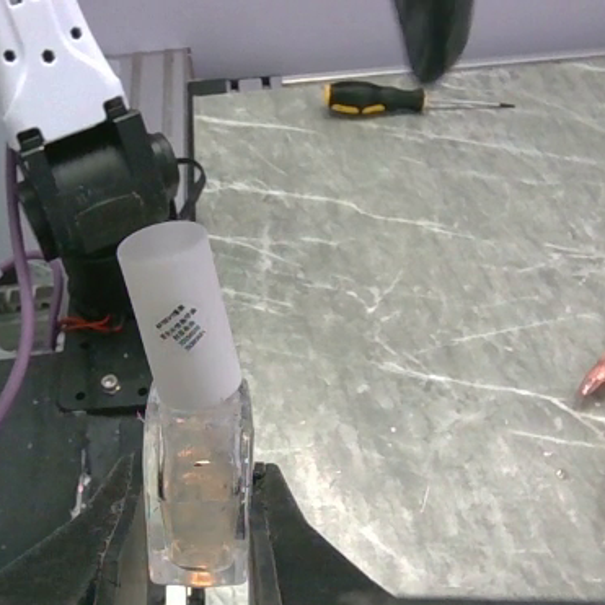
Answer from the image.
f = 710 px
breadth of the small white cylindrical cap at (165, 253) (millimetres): 15
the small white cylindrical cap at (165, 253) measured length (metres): 0.03
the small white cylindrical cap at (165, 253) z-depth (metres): 0.11
